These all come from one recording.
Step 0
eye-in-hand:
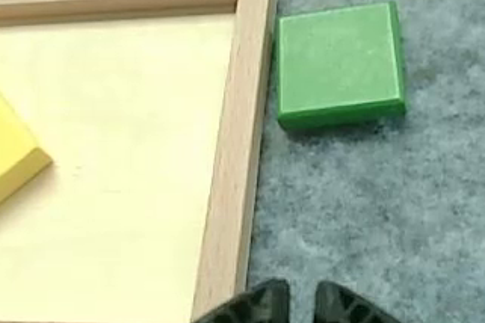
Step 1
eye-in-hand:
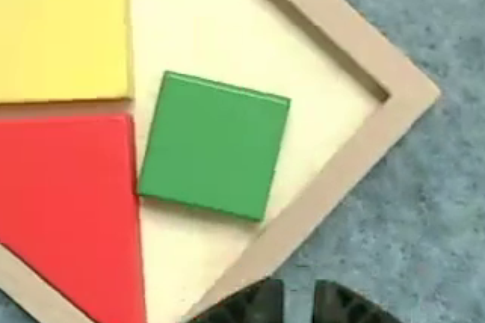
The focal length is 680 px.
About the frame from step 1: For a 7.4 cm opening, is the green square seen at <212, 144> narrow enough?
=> yes
